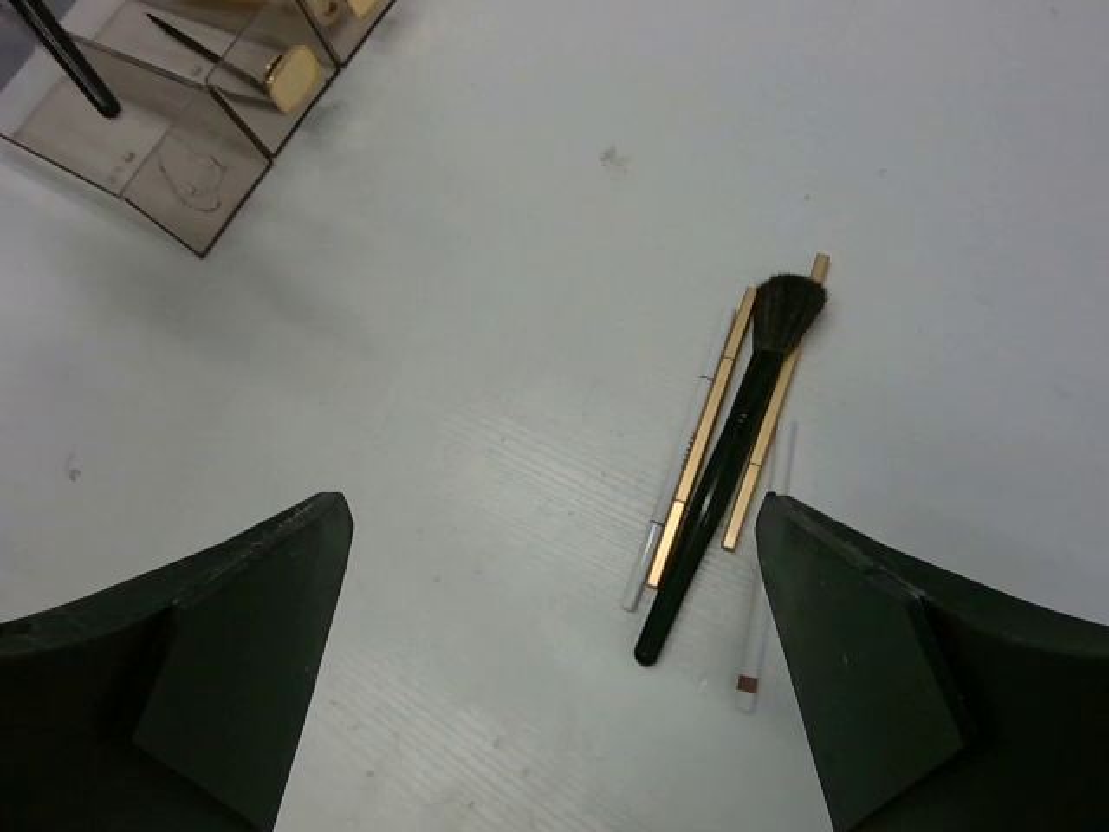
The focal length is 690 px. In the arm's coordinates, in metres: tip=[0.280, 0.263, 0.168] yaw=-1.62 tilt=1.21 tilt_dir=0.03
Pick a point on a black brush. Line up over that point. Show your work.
Black brush: pixel (791, 299)
Where the gripper would land: (626, 586)
Offset right in the picture ~ 0.082 m
Offset up in the picture ~ 0.125 m
Picture right, in the arm's axes = (cos(yaw), sin(yaw)) = (cos(-1.62), sin(-1.62)) = (-0.049, -0.999)
Picture up, in the arm's axes = (-sin(yaw), cos(yaw)) = (0.999, -0.049)
Move = offset right * picture right + offset up * picture up = 0.082 * (-0.049, -0.999) + 0.125 * (0.999, -0.049) = (0.121, -0.088) m
Goal = tip + move = (0.280, 0.263) + (0.121, -0.088) = (0.401, 0.175) m
Distance to move = sqrt(0.121**2 + (-0.088)**2) = 0.150 m
Lined up before the move (within 0.02 m)? 0.150 >= 0.02, so no
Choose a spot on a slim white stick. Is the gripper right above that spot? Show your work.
Slim white stick: pixel (784, 449)
Where the gripper would land: (626, 586)
Offset right in the picture ~ 0.073 m
Offset up in the picture ~ 0.059 m
Picture right, in the arm's axes = (cos(yaw), sin(yaw)) = (cos(-1.62), sin(-1.62)) = (-0.049, -0.999)
Picture up, in the arm's axes = (-sin(yaw), cos(yaw)) = (0.999, -0.049)
Move = offset right * picture right + offset up * picture up = 0.073 * (-0.049, -0.999) + 0.059 * (0.999, -0.049) = (0.055, -0.076) m
Goal = tip + move = (0.280, 0.263) + (0.055, -0.076) = (0.335, 0.187) m
Distance to move = sqrt(0.055**2 + (-0.076)**2) = 0.094 m
Lined up (within 0.02 m)? 0.094 >= 0.02, so no
